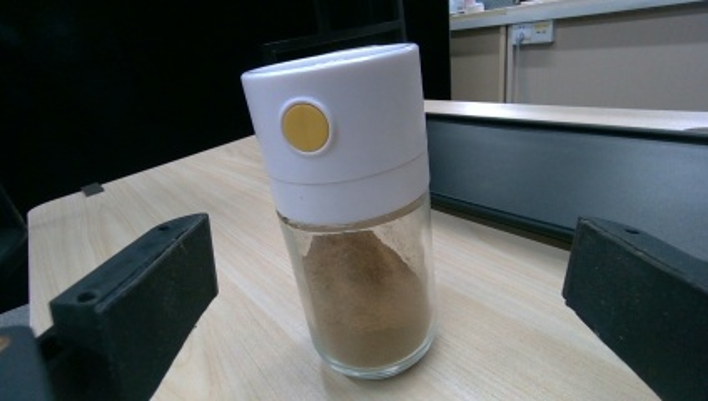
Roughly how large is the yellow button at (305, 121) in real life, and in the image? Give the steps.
Real span ~ 1.5 cm
Opposite edges: (305, 104), (305, 151)
Span in pixels = 151 - 104 = 47 px
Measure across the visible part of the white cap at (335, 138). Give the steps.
Real span ~ 5.9 cm
Opposite edges: (263, 153), (424, 121)
Span in pixels = sqrt((424 - 263)**2 + (153 - 121)**2) = 164 px
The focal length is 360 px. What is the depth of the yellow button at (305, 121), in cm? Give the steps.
Distance = focal length * real span / span in pixels = 360 * 1.5 / 47 = 11.5 cm
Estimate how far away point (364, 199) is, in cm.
12.6
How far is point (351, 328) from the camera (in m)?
0.152
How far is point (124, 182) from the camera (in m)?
0.506
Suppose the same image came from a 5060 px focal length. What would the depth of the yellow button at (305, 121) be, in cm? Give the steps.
Distance = focal length * real span / span in pixels = 5060 * 1.5 / 47 = 161.5 cm
